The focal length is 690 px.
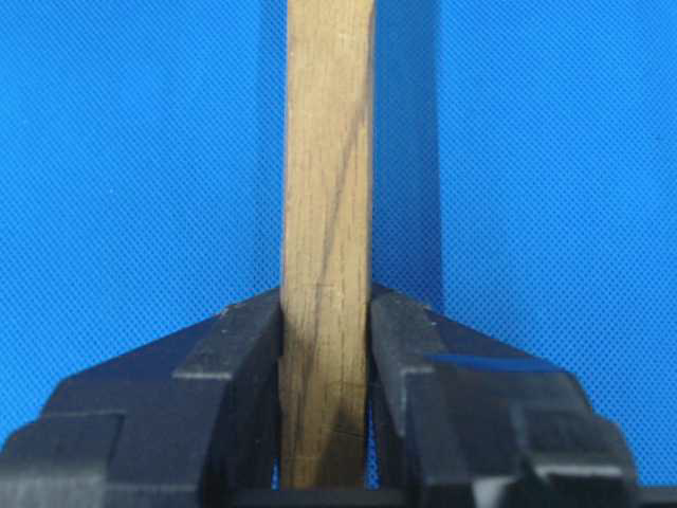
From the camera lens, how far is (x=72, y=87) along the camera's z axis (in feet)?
0.543

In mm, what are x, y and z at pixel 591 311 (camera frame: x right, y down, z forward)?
(57, 11, 153)

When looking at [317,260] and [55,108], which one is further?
[55,108]

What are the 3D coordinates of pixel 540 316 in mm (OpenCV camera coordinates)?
(46, 12, 153)

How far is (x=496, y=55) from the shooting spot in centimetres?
16.5

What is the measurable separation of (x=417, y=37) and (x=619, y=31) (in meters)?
0.048

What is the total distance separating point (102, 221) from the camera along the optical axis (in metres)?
0.159

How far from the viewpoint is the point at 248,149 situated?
16.2 centimetres

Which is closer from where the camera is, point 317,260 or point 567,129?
point 317,260

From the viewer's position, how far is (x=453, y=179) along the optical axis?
160 millimetres

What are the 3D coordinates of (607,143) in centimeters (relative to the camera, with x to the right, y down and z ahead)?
(6.4, -2.8, 16.0)

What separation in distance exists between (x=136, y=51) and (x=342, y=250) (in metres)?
0.080

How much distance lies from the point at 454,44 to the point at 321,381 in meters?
0.090

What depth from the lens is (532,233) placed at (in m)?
0.157

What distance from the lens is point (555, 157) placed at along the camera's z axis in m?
0.160

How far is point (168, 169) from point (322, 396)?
0.226 feet

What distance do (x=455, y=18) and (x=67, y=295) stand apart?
11.2 centimetres

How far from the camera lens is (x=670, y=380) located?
0.150 m

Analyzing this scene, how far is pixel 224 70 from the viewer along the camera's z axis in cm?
16.5

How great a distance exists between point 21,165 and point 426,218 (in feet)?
0.315

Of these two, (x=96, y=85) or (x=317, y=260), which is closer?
(x=317, y=260)
